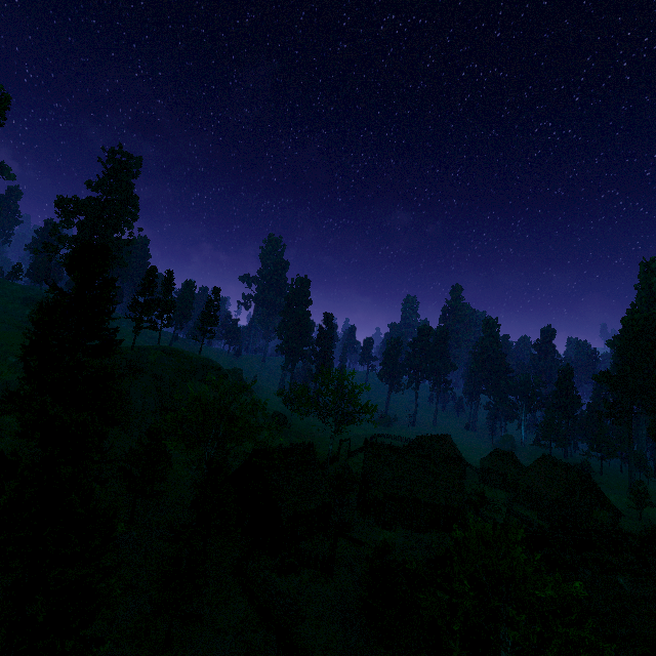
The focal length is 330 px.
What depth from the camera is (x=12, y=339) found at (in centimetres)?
5619

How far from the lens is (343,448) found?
68.2 m

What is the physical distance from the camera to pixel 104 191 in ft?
238

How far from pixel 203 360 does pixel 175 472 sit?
31.2 metres

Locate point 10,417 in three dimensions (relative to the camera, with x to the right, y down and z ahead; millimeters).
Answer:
(-39564, 11185, 40906)

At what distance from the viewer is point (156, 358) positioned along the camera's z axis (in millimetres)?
63688

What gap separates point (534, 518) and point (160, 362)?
6797 cm

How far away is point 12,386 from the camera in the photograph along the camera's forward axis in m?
47.2

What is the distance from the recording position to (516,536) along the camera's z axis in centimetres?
1831

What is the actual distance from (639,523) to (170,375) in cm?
8163

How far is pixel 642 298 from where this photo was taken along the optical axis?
79688 mm

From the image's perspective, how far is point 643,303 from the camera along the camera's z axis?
79562 mm

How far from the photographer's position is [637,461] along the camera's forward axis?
238ft

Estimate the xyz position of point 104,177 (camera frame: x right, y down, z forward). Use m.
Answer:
(-46.94, -31.47, 68.75)

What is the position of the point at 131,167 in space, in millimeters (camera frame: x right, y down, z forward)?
(-42751, -34937, 71438)

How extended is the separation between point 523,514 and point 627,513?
74.3 ft
